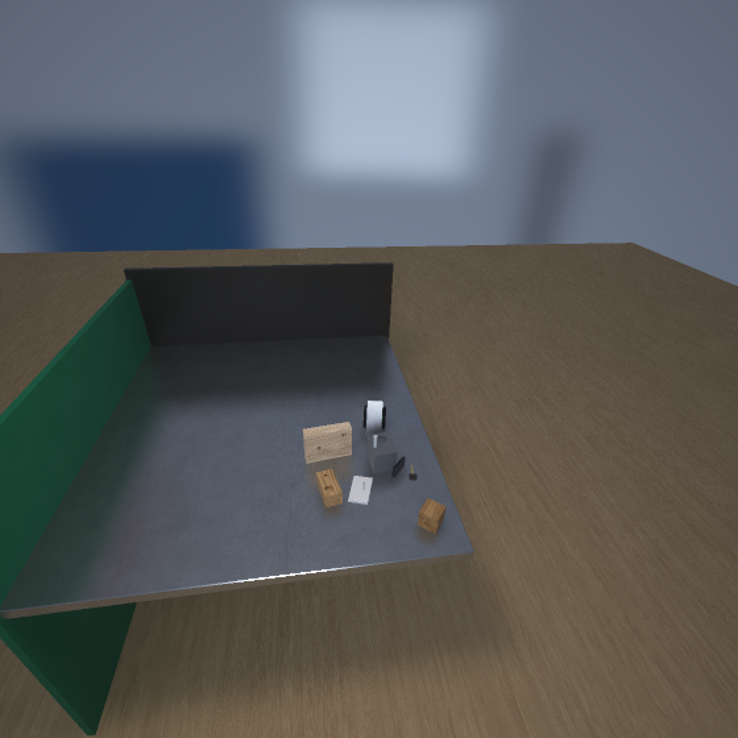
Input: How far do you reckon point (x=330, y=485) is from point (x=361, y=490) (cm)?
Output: 9.2 cm.
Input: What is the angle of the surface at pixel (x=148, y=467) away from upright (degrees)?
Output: 90 degrees.
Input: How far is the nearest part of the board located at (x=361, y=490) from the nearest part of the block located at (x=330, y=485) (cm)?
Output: 1.6 cm.
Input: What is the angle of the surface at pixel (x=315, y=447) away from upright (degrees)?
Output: 0 degrees.
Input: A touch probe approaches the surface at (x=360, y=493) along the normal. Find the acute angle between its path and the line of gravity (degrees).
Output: 2 degrees.
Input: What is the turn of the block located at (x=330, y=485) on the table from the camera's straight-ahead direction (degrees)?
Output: 22 degrees.
